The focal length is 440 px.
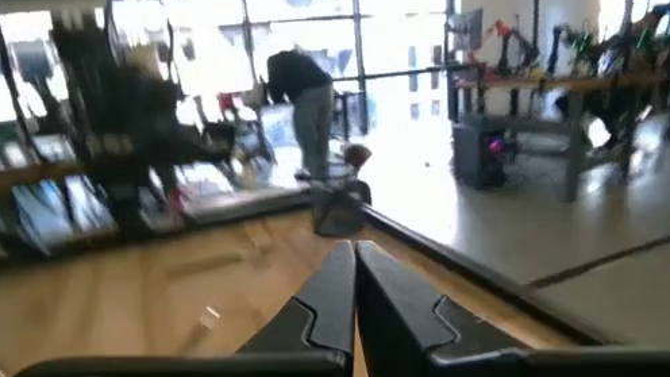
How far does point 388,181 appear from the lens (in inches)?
160.12

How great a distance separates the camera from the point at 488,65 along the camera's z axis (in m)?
3.833

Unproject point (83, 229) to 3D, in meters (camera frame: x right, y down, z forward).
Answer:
(-0.432, 0.070, 0.736)

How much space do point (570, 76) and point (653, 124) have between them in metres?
1.933

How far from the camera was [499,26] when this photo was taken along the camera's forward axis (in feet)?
12.196

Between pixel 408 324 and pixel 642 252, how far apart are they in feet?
9.117

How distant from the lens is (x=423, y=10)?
14.572 feet

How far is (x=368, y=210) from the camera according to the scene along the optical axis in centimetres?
73.6

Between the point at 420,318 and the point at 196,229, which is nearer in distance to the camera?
the point at 420,318

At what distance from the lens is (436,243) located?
1.943 ft

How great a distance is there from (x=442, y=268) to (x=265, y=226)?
32.8cm

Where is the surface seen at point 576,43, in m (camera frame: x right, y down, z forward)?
(1.822, -1.093, 3.380)

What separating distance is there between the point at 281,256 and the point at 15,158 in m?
1.562

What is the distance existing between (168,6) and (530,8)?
10.375 ft

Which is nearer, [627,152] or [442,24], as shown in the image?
[627,152]

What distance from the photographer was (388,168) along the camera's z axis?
4.509 metres

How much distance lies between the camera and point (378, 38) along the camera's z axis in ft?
14.679

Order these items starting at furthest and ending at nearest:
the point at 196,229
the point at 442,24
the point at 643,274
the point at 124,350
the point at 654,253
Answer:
the point at 442,24 → the point at 654,253 → the point at 643,274 → the point at 196,229 → the point at 124,350

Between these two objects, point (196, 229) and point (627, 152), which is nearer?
point (196, 229)

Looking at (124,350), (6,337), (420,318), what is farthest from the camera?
(6,337)

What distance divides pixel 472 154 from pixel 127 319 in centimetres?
337.5

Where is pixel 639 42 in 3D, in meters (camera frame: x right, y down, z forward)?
(2.221, -1.064, 3.270)

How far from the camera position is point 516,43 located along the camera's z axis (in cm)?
363.7
